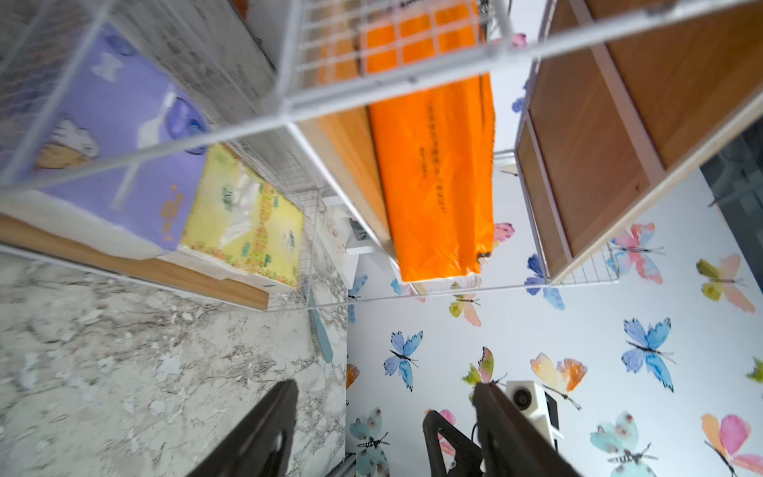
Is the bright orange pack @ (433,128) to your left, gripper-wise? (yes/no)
no
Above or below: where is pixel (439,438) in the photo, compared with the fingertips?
In the photo, pixel (439,438) is below the fingertips.
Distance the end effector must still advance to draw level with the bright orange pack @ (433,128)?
13.1 centimeters in the pointing direction.
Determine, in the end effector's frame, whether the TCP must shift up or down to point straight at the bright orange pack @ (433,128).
Go up.
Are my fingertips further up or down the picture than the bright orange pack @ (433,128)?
The fingertips are further down in the picture.
